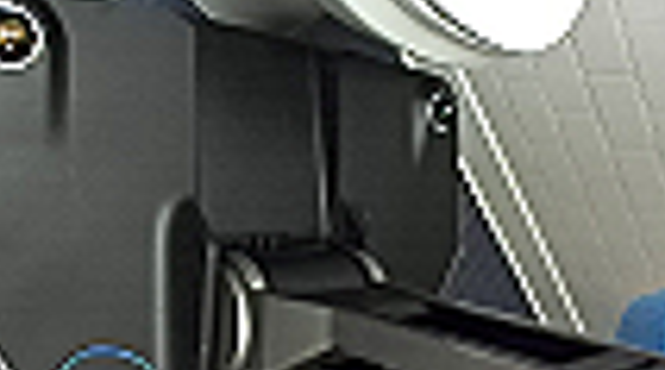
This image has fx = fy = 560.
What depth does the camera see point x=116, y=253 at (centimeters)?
51.4 centimeters

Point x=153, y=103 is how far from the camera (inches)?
21.7 inches

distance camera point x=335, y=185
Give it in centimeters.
68.7 centimeters

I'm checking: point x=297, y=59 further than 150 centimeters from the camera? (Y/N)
N

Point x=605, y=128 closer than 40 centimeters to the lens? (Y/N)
N

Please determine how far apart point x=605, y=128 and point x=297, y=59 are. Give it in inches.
23.5 inches

